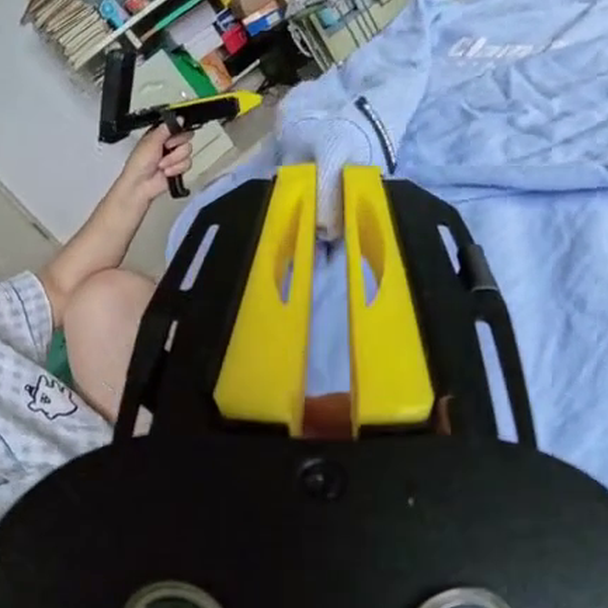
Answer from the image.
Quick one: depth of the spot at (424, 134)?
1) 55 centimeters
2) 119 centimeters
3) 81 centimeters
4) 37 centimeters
4)
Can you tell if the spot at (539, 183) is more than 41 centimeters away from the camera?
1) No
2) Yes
1)
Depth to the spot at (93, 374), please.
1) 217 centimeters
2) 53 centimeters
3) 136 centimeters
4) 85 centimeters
2)
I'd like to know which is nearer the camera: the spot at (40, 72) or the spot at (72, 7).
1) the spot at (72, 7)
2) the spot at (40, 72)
1)
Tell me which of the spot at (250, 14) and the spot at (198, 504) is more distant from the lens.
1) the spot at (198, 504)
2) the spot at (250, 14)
2)
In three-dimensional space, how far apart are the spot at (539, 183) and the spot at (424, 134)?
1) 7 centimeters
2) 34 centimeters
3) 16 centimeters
3)
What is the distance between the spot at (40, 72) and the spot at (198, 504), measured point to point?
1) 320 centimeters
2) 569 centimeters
1)
